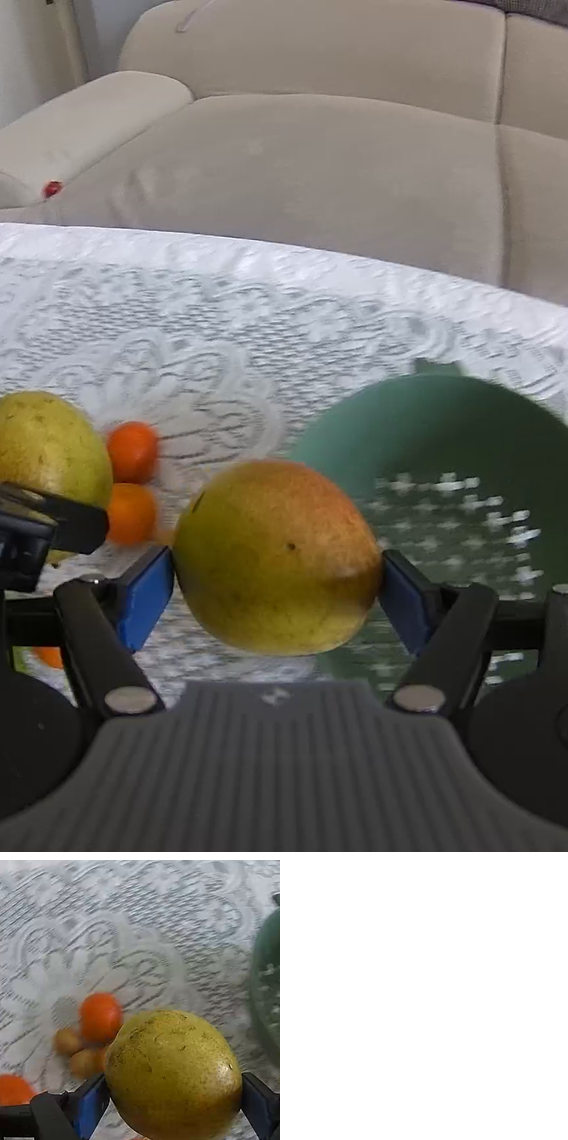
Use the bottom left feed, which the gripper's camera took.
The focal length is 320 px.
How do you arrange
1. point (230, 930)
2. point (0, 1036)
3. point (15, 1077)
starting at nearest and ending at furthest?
point (15, 1077) → point (0, 1036) → point (230, 930)

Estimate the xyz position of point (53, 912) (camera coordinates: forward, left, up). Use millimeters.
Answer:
(368, 104, 103)

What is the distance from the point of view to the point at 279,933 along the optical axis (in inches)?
11.65

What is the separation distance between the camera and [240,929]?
1.182 feet

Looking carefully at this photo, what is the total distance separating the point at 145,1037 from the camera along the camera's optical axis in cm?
12.3

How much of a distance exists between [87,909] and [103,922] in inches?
1.07

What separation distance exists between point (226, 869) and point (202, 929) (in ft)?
0.38

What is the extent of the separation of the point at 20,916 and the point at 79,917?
0.248 ft

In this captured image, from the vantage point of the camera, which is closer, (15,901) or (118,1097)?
(118,1097)

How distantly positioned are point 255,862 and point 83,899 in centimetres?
24.6

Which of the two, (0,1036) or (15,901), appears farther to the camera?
(15,901)

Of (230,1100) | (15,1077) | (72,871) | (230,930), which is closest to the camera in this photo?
(230,1100)

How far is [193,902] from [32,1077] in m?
0.27

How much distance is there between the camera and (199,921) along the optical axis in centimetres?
36.5

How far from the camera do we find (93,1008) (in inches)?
10.87

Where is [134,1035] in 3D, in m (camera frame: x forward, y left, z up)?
(0.127, 0.002, -0.014)

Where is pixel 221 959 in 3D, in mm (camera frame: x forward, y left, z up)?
(342, -88, 44)

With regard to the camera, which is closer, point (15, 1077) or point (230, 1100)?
point (230, 1100)

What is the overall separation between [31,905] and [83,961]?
0.365ft

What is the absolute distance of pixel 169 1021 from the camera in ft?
0.42

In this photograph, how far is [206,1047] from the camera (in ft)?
0.40

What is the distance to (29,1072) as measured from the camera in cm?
29.0

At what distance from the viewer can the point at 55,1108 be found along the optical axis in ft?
0.30
